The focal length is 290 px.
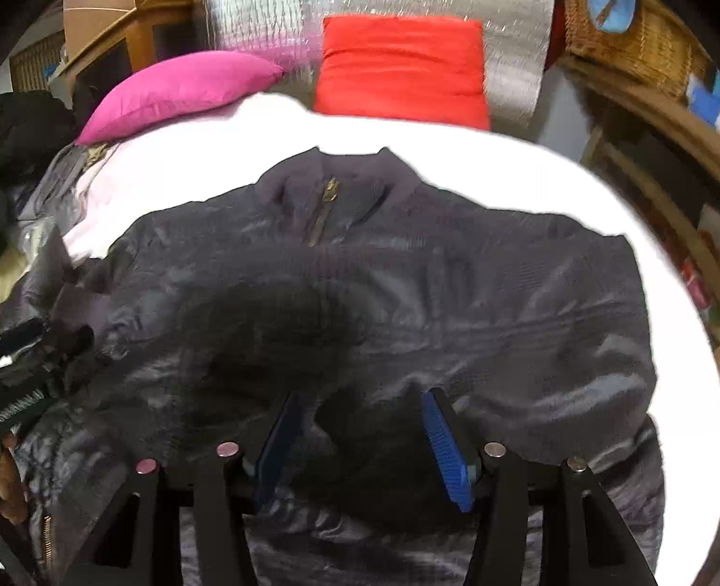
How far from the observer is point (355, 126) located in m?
0.45

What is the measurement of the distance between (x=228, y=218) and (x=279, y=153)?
0.722ft

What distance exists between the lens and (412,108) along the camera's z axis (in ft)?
1.67

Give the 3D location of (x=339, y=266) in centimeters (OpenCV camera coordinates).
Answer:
(-1.3, -1.7, 18.7)

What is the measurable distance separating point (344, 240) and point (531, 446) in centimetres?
17.3

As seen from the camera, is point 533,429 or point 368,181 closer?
point 533,429

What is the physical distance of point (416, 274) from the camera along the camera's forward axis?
0.598ft

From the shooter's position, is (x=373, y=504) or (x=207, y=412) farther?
(x=207, y=412)

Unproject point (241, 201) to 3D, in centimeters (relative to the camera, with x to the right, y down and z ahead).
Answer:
(-11.0, -8.8, 25.0)

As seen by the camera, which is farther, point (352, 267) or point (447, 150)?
point (447, 150)

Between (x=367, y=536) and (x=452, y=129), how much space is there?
583 mm

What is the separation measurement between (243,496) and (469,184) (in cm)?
34.7

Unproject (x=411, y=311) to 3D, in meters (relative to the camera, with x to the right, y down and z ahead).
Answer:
(0.029, 0.010, 0.165)

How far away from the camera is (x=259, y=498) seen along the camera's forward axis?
0.187 feet

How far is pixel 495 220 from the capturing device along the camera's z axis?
0.22 meters

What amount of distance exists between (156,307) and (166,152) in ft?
1.26

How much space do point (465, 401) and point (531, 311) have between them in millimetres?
75

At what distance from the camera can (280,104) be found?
1.494ft

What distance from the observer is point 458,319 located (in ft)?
0.52

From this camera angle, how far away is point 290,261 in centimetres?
19.2

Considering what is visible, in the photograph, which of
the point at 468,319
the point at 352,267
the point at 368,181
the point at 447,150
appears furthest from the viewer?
the point at 447,150

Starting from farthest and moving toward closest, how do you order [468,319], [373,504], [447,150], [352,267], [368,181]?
1. [447,150]
2. [368,181]
3. [352,267]
4. [468,319]
5. [373,504]

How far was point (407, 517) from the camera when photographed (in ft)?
0.31
